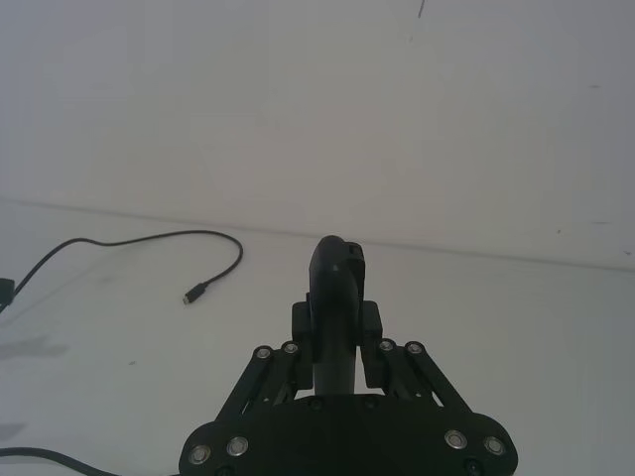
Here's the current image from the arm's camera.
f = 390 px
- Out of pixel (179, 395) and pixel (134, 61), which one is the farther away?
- pixel (134, 61)
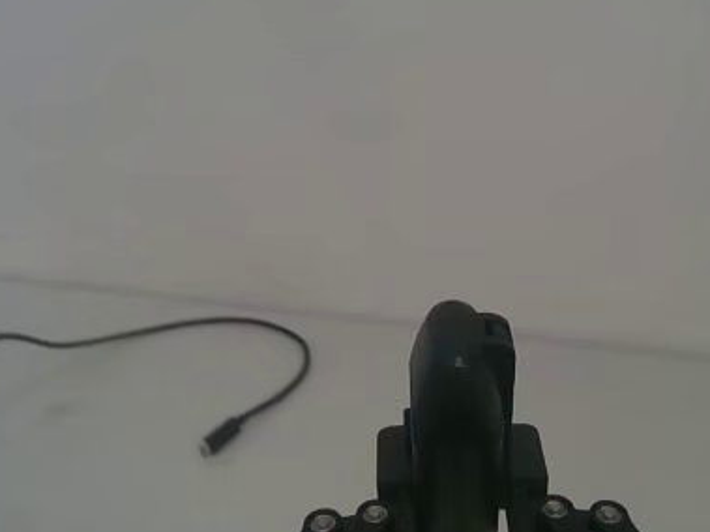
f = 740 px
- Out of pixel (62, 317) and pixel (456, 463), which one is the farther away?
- pixel (62, 317)
